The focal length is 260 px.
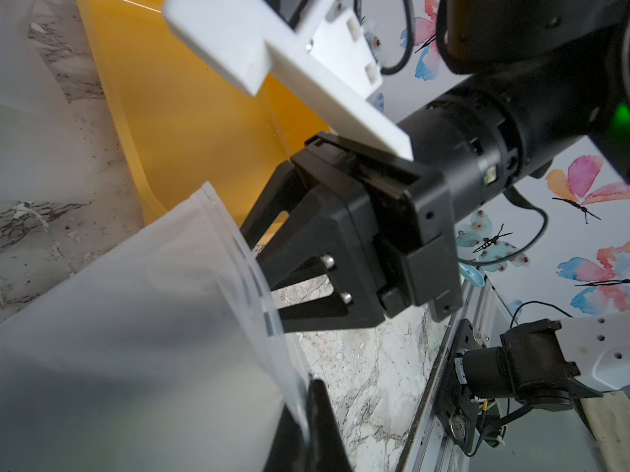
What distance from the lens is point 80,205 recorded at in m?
0.209

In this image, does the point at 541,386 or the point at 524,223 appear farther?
the point at 524,223

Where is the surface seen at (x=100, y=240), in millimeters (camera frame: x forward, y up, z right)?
(208, -3, -176)

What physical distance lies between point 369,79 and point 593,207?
2.156ft

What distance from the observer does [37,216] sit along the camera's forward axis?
18.9cm

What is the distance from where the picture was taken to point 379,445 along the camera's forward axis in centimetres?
29.5

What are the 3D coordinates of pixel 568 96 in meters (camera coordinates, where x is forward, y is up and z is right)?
(0.103, 0.048, 0.093)

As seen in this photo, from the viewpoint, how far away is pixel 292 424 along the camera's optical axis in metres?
0.073

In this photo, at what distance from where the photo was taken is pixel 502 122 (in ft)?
0.332

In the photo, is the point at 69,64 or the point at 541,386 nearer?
the point at 69,64

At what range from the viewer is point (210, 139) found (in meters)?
0.317

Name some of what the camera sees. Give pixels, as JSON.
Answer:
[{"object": "film", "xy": [235, 338]}]

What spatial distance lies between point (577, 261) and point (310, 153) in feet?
2.311

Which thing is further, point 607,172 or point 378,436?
point 607,172

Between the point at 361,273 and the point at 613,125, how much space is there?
109 mm

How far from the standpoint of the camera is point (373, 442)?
0.292 meters

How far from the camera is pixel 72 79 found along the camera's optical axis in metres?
0.246

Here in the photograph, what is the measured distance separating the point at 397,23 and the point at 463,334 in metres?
0.613
